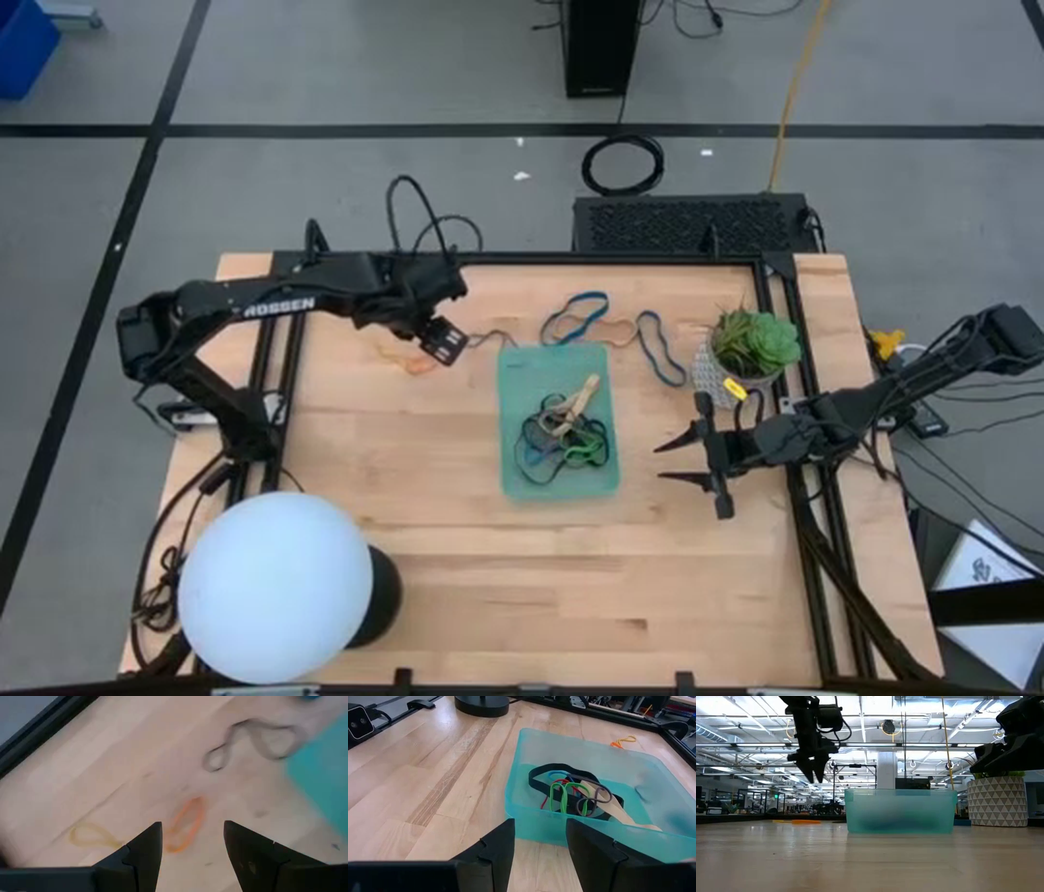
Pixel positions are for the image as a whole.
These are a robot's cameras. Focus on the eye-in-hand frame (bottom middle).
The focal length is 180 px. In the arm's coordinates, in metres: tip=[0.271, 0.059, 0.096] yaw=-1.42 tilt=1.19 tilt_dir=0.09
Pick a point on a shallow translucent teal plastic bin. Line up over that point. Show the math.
Shallow translucent teal plastic bin: at (527, 813)
Going straight down, the gripper lands at: (517, 889)
Offset right in the picture ≈ 0.003 m
Offset up in the picture ≈ 0.057 m
Picture right, in the arm's axes = (cos(yaw), sin(yaw)) = (cos(-1.42), sin(-1.42)) = (0.150, -0.989)
Picture up, in the arm's axes = (-sin(yaw), cos(yaw)) = (0.989, 0.150)
Move = offset right * picture right + offset up * picture up = 0.003 * (0.150, -0.989) + 0.057 * (0.989, 0.150) = (0.057, 0.006) m
New position = tip + move = (0.271, 0.059) + (0.057, 0.006) = (0.328, 0.065) m
Distance to move = sqrt(0.057^2 + 0.006^2) = 0.057 m
Lined up already (within 0.02 m)? 0.057 >= 0.02, so no
